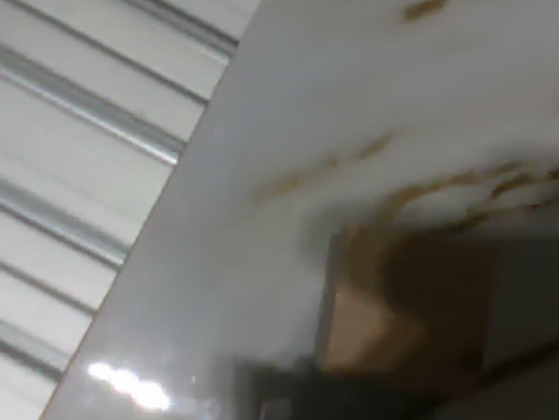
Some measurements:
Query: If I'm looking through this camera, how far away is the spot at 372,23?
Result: Roughly 333 mm
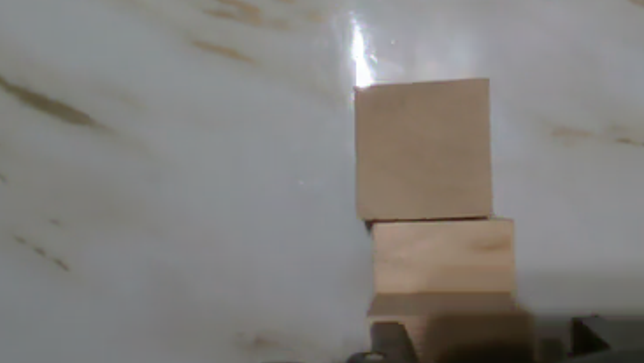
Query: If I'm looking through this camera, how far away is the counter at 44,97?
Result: Roughly 347 mm
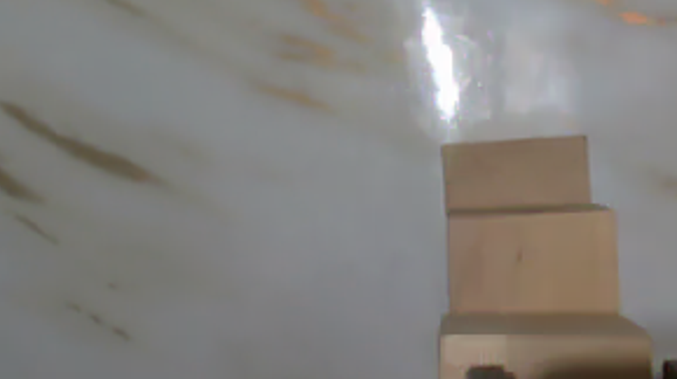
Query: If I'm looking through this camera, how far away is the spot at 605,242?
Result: Roughly 295 mm
